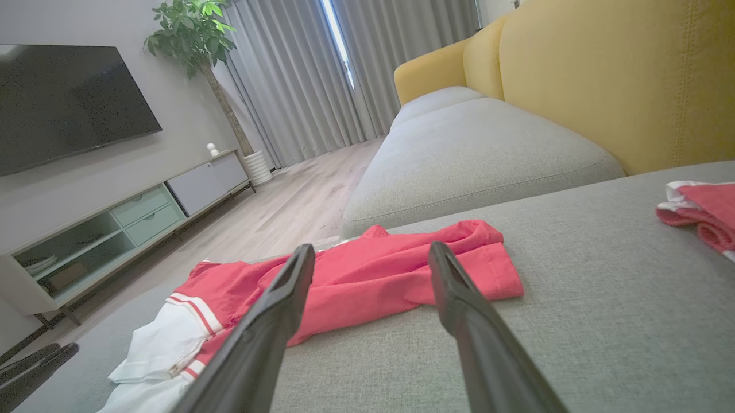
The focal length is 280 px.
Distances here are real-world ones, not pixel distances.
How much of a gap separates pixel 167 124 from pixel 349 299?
10.210ft

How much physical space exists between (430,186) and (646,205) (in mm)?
344

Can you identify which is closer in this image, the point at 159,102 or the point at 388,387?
the point at 388,387

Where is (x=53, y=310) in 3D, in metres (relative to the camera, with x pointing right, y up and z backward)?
(-1.627, -0.419, -1.384)

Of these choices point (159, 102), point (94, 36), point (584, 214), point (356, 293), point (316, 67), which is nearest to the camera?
point (356, 293)

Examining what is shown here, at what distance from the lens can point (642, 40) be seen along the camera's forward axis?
399mm

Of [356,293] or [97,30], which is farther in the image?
[97,30]

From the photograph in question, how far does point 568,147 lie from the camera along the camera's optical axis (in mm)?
535

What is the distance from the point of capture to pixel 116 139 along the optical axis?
2.06 m

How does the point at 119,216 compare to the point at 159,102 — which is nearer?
the point at 119,216

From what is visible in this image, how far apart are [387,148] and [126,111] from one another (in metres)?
2.37

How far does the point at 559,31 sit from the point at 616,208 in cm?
60.1

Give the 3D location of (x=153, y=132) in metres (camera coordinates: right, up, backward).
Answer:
(-1.809, 0.814, -2.341)

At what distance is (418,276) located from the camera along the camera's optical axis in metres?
0.25

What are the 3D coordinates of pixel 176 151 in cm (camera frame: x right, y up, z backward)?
(-176.5, 72.2, -258.4)

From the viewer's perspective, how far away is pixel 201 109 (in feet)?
9.66

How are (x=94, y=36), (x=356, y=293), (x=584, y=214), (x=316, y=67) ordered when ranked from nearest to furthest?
1. (x=356, y=293)
2. (x=584, y=214)
3. (x=94, y=36)
4. (x=316, y=67)

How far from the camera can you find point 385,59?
123.23 inches

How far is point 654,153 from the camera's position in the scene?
43.6 centimetres

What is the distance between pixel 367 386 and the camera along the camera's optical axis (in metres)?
0.20

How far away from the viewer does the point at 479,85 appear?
1.72 metres

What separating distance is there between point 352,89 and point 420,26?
0.97 m

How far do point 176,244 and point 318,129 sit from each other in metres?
2.16
